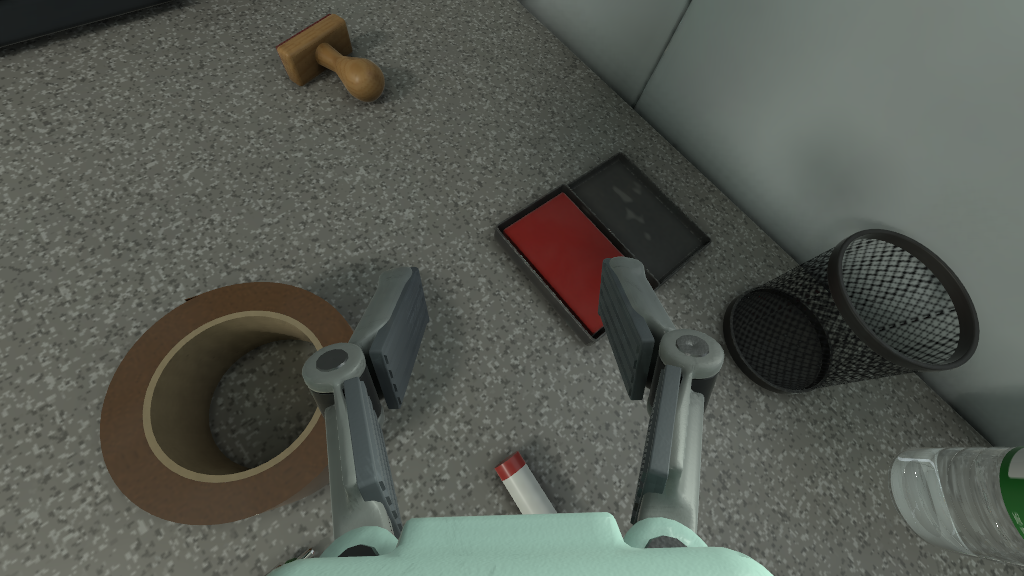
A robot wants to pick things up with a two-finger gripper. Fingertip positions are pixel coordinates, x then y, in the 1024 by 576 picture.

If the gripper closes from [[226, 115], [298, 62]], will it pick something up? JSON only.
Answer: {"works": false, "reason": "finger_hits_object"}

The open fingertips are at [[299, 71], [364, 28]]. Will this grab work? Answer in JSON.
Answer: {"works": false, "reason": "finger_hits_object"}

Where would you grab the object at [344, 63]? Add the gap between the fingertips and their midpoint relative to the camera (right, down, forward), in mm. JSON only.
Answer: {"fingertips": [[293, 86], [353, 40]], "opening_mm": 73, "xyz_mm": [-160, -192, 330]}

